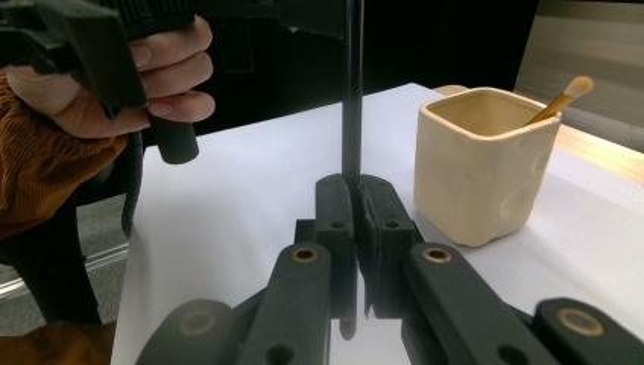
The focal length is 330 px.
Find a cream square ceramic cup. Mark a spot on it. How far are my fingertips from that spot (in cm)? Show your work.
Where the fingertips would meet: pixel (347, 207), depth ≈ 11.2 cm
Cream square ceramic cup: pixel (482, 152), depth ≈ 22.7 cm
Ahead = object depth - fingertip depth = 22.7 - 11.2 = 11.5 cm
Right of the fingertips ≈ 10.2 cm
Down from the fingertips ≈ -2.9 cm
Distance = sqrt(ahead^2 + right^2 + down^2) = sqrt(11.5^2 + 10.2^2 + (-2.9)^2) = 15.6 cm
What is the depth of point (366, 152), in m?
0.44
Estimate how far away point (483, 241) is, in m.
0.28
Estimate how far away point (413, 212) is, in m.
0.33
